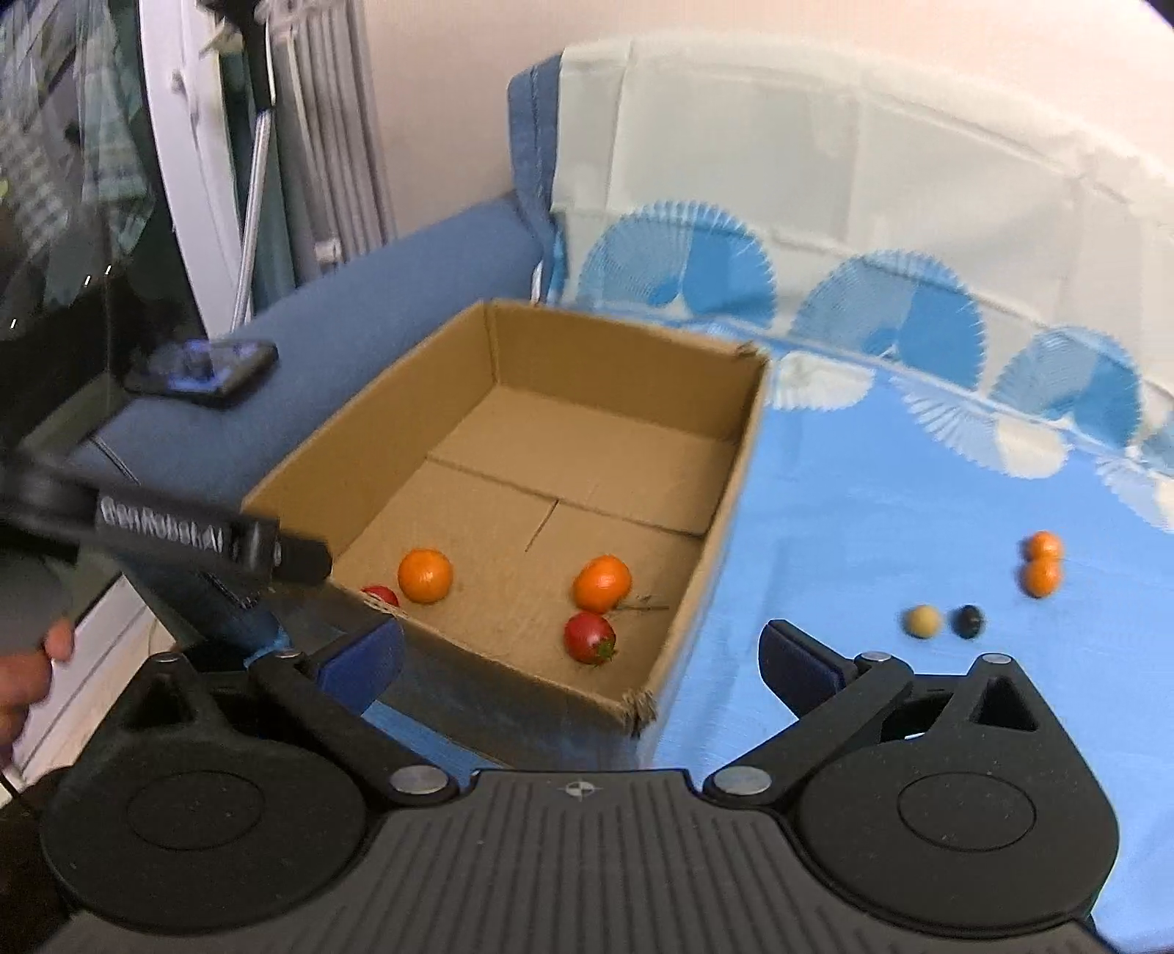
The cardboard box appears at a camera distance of 50.8 cm.
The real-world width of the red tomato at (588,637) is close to 3.1 cm.
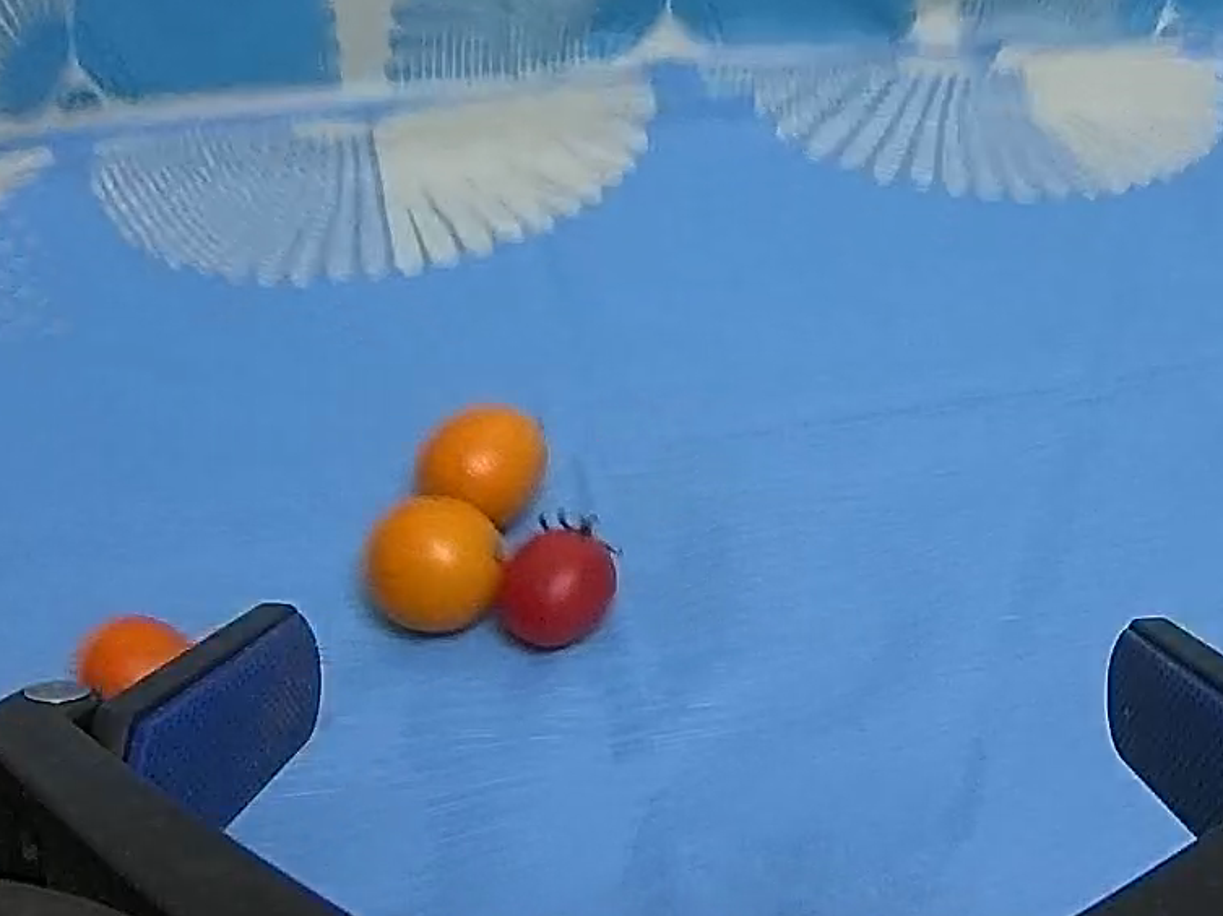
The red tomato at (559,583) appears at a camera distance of 30.8 cm.
